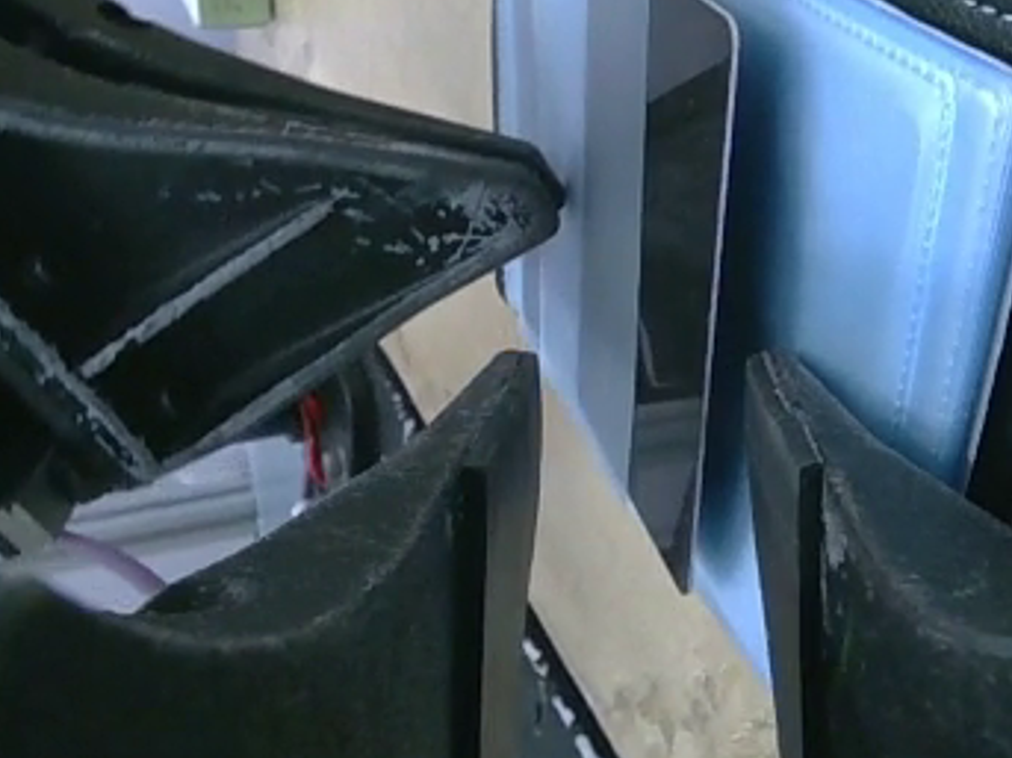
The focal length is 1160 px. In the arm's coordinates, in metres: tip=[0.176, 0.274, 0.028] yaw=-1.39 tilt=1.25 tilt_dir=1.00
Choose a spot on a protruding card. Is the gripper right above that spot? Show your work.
Protruding card: at (683, 210)
Where the gripper would land: (704, 366)
Error right in the picture ≈ -0.004 m
Error up in the picture ≈ 0.020 m
Picture right, in the arm's axes = (cos(yaw), sin(yaw)) = (cos(-1.39), sin(-1.39)) = (0.180, -0.984)
Picture up, in the arm's axes = (-sin(yaw), cos(yaw)) = (0.984, 0.180)
Move = error right × picture right + error up × picture up = -0.004 × (0.180, -0.984) + 0.020 × (0.984, 0.180) = (0.019, 0.008) m
New position = tip + move = (0.176, 0.274) + (0.019, 0.008) = (0.195, 0.282) m
Distance to move = √(0.019² + 0.008²) = 0.021 m
Lined up (within 0.02 m)? 0.021 ≥ 0.02, so no
